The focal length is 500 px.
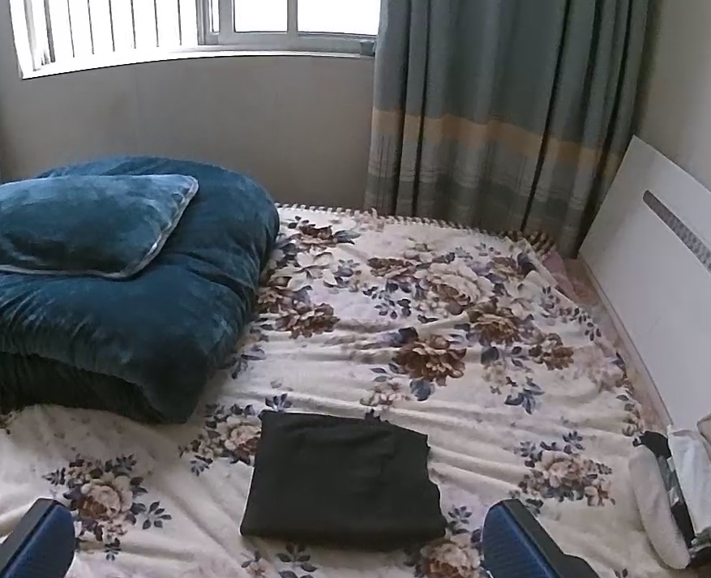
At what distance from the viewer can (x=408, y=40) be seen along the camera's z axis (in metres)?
1.387

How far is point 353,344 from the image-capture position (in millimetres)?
1055

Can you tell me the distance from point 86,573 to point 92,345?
1.230 ft

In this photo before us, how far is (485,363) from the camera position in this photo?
1052 millimetres

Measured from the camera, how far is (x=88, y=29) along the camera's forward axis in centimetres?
161.4

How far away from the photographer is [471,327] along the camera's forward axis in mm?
1143

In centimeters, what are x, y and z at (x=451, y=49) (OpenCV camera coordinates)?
(31.7, -74.4, 140.1)

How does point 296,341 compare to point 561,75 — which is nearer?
point 296,341

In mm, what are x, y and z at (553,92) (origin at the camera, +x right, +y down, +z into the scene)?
(657, -648, 1445)

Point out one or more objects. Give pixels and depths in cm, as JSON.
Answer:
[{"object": "black garment", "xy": [344, 481], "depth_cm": 75.8}, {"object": "pillow", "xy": [63, 228], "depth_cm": 91.9}]

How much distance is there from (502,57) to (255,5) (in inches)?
33.77

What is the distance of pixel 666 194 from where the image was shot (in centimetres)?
121.9

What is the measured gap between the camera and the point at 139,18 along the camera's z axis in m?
1.609

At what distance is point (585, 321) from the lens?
1.226 m

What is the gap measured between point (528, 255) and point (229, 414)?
101.9cm

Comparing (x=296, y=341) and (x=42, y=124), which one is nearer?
(x=296, y=341)

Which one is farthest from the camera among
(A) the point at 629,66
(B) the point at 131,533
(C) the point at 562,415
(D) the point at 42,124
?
(D) the point at 42,124

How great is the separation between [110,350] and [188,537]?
0.328m
